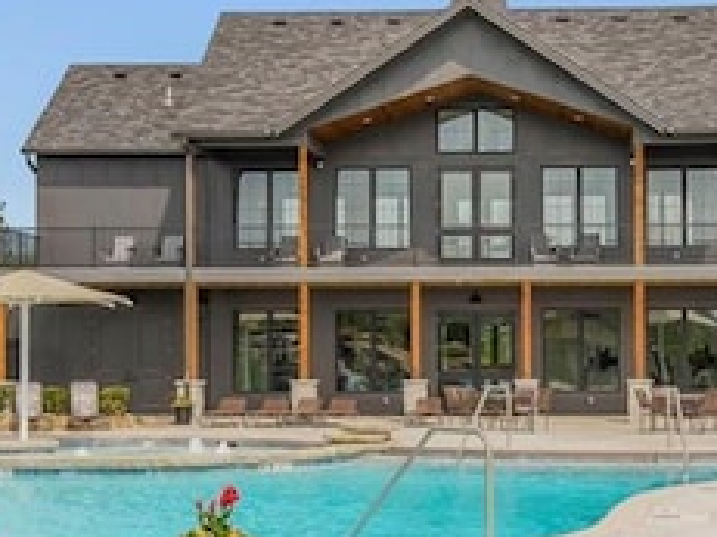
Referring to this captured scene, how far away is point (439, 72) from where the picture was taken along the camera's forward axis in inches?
1030

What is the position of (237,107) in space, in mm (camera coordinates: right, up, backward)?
(-2714, 3692, -28172)

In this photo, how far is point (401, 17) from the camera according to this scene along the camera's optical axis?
1219 inches

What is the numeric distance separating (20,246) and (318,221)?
6560mm

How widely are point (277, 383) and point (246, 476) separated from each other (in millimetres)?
9647

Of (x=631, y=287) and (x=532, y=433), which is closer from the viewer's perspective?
(x=532, y=433)

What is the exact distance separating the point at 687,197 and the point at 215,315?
1089 centimetres

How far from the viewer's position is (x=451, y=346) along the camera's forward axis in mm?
26449

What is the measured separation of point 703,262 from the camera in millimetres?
25568

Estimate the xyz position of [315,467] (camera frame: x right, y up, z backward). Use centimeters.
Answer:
(-63, -301, -1811)

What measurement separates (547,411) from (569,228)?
4.38m

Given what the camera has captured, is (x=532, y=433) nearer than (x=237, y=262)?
Yes

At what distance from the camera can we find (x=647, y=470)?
16798 mm

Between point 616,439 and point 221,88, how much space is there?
46.5 ft

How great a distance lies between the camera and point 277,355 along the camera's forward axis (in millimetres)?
27218

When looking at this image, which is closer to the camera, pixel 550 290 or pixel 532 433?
pixel 532 433

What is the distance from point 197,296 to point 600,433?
10.3m

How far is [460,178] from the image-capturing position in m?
26.8

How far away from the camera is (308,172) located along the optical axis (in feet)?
88.9

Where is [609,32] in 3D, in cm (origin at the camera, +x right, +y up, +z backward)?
(628, 586, -2955)

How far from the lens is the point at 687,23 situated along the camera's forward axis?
29420 millimetres
